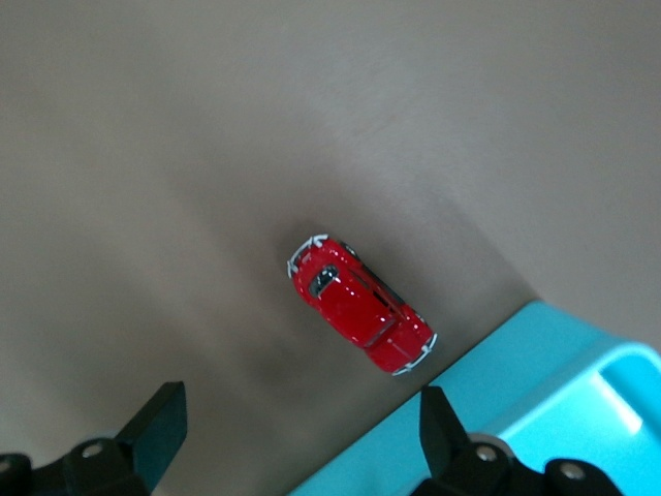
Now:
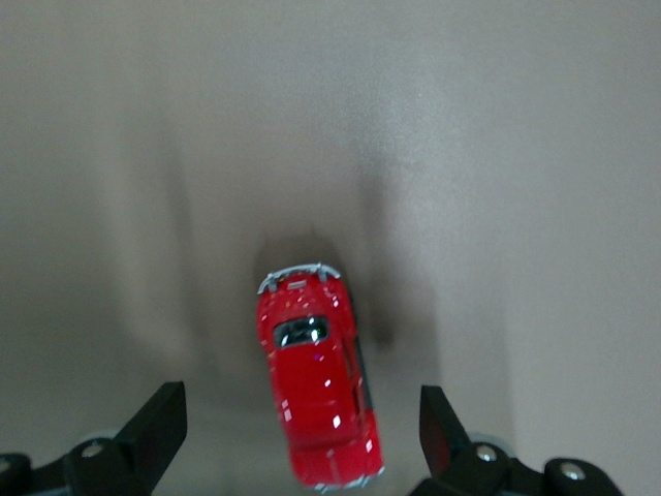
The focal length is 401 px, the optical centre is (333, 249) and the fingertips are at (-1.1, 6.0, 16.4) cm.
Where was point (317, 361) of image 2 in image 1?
[344, 291]
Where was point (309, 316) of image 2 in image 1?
[322, 269]
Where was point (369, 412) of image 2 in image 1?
[402, 305]
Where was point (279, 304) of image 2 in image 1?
[303, 274]
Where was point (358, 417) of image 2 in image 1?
[389, 308]
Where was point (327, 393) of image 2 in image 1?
[362, 305]
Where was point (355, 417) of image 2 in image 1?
[388, 309]
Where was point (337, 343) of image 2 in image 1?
[348, 274]
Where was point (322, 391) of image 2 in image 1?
[359, 306]
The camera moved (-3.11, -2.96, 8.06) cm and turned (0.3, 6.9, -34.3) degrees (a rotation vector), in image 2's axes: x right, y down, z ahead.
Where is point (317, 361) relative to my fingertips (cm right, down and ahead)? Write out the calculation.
Match in image 1: (344, 291)
Lens distortion: small
With the camera's turn undone = (344, 291) rotated by (-0.3, -6.9, 34.3) degrees = (272, 278)
Parallax in y = 278 - 361 = -83 px
Pixels from centre = 278 - 249 = 29 px
Depth = (focal length * move down - pixels from centre * move ahead) / parallax = (401 * (-2.96) - 29 * 8.06) / (-83) = (-1186.96 - 233.74) / (-83) = -1420.7 / (-83) = 17.1 cm
Right of the camera = (x - centre x) * depth / focal length = (317 - 333) * 17.1 / 401 = -0.7 cm
Down from the camera = (y - centre y) * depth / focal length = (361 - 249) * 17.1 / 401 = 4.8 cm
From the fingertips = (right, down, depth) - fingertips = (-0.7, 4.8, 17.1) - (-1.1, 6.0, 16.4) = (0.4, -1.2, 0.7) cm
Between the fingers? maybe
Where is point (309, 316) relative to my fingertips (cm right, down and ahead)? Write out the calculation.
Match in image 1: (322, 269)
Lens distortion: small
With the camera's turn undone = (322, 269) rotated by (-0.3, -6.9, 34.3) degrees = (266, 247)
Parallax in y = 247 - 316 = -69 px
Pixels from centre = 247 - 249 = -2 px
Depth = (focal length * move down - pixels from centre * move ahead) / parallax = (401 * (-2.96) - (-2) * 8.06) / (-69) = (-1186.96 - (-16.12)) / (-69) = -1170.84 / (-69) = 17.0 cm
Right of the camera = (x - centre x) * depth / focal length = (309 - 333) * 17.0 / 401 = -1.0 cm
Down from the camera = (y - centre y) * depth / focal length = (316 - 249) * 17.0 / 401 = 2.8 cm
From the fingertips = (right, down, depth) - fingertips = (-1.0, 2.8, 17.0) - (-1.1, 6.0, 16.4) = (0.1, -3.2, 0.6) cm
Between the fingers? no
